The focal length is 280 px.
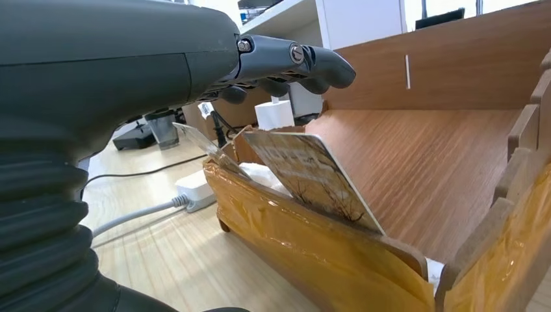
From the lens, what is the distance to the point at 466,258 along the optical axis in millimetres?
80

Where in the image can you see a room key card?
(310, 171)

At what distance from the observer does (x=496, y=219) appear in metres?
0.08
